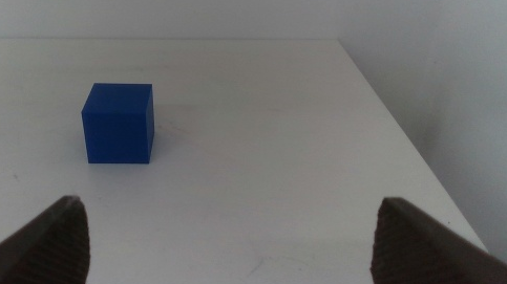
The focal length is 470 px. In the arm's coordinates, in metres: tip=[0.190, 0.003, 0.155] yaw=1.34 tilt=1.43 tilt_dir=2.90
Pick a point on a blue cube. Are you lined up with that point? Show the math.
Blue cube: pixel (118, 124)
Where the gripper would land if lowered vertically: below the picture
Error right in the picture ≈ -0.076 m
Error up in the picture ≈ 0.240 m
Picture right, in the arm's axes = (cos(yaw), sin(yaw)) = (cos(1.34), sin(1.34)) = (0.229, 0.973)
Picture up, in the arm's axes = (-sin(yaw), cos(yaw)) = (-0.973, 0.229)
Move = error right × picture right + error up × picture up = -0.076 × (0.229, 0.973) + 0.240 × (-0.973, 0.229) = (-0.251, -0.019) m
Goal = tip + move = (0.190, 0.003) + (-0.251, -0.019) = (-0.061, -0.016) m
Length of the move = √((-0.251)² + (-0.019)²) = 0.252 m
Lined up (within 0.02 m)? 0.252 ≥ 0.02, so no
